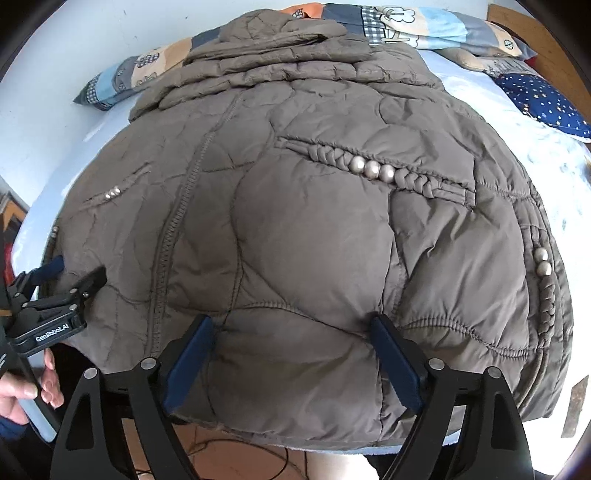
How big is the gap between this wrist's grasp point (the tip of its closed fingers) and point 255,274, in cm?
3.5

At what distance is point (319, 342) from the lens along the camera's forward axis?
0.341 ft

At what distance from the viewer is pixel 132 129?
0.238m

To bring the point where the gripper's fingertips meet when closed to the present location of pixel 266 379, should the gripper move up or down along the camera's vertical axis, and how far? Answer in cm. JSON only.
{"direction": "down", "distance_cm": 2.4}

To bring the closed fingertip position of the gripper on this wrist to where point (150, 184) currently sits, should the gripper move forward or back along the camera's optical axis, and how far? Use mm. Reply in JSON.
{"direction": "forward", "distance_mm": 28}

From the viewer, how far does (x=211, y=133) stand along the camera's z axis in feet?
0.558

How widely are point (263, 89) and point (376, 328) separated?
254 millimetres

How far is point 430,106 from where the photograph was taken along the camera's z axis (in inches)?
5.31

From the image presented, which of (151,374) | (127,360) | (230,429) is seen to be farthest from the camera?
(127,360)

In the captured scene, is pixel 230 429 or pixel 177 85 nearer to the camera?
pixel 230 429

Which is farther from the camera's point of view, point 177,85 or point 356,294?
point 177,85

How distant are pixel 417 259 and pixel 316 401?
0.088 m

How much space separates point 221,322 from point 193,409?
5.5 cm

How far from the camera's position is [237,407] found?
0.308 ft

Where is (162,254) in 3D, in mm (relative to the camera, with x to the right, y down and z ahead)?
(-84, -1, 131)

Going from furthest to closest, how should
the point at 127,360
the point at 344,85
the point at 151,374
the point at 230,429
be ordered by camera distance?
1. the point at 344,85
2. the point at 127,360
3. the point at 230,429
4. the point at 151,374

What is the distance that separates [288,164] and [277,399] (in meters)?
0.130

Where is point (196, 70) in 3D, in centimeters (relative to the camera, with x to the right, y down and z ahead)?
(-13.2, -25.8, 21.8)

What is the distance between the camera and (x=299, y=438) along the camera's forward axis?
0.088 metres

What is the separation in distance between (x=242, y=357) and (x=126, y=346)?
0.091 m

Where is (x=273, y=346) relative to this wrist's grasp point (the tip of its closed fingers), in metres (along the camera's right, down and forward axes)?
(-0.010, 0.008, -0.024)

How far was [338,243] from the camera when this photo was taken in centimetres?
11.0

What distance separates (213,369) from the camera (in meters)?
0.104

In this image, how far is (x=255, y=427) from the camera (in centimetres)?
8.9

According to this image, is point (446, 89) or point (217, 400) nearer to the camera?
point (217, 400)

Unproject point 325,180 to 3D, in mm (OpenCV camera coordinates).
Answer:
(20, -43, 124)

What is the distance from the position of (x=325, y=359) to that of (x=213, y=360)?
5.8cm
